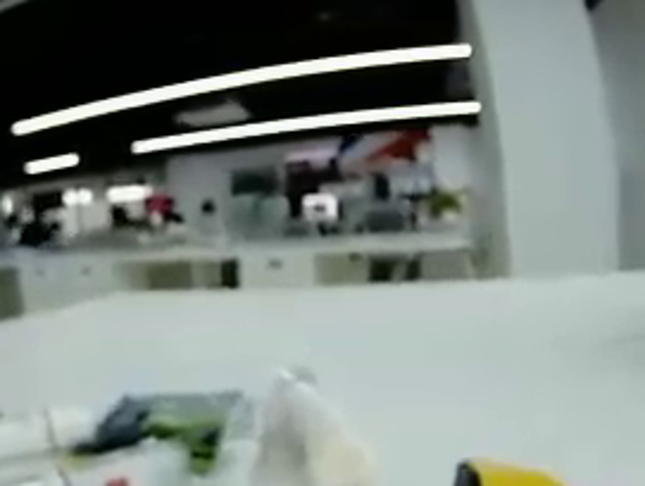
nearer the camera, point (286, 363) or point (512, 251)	point (286, 363)
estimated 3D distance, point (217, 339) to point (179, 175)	4.22 m
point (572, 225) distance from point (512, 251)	0.41 m
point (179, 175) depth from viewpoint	4.76 m
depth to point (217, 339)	0.80 m
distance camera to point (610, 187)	2.67 m
